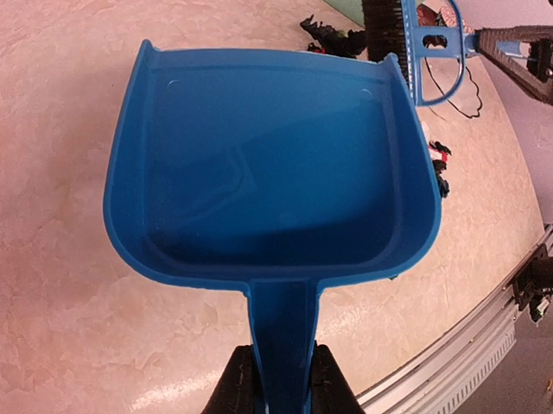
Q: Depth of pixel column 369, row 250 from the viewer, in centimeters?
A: 11.1
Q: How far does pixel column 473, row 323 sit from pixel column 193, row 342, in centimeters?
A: 38.2
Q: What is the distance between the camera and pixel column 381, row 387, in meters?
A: 0.288
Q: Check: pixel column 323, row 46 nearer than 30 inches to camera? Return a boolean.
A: true
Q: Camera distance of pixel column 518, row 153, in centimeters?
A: 52.5
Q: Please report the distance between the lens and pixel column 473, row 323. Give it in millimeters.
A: 360
